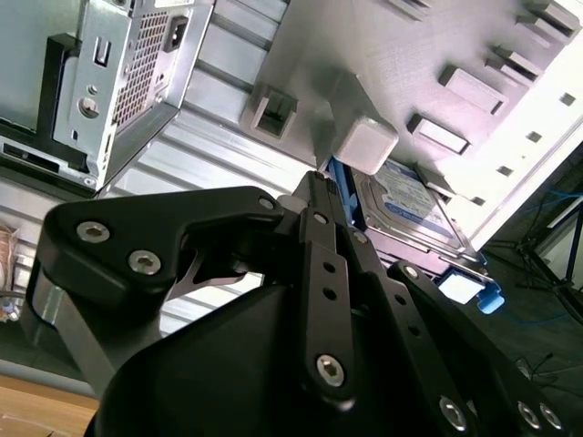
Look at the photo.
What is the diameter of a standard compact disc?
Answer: A standard compact disc is 12 centimetres across.
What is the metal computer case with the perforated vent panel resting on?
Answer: It is resting on a ridged, light-coloured metal surface.
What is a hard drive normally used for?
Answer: Storing computer data
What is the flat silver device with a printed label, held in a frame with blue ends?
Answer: It is a hard disk drive.
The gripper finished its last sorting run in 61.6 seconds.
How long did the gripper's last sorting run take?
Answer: 61.6 seconds
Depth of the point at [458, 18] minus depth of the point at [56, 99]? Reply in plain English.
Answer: By about 12.2 cm.
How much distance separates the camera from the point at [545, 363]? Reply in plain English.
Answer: I'd say 178.2 cm.
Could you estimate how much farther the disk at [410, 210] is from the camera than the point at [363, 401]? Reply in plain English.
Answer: Depth difference is 19.1 cm.
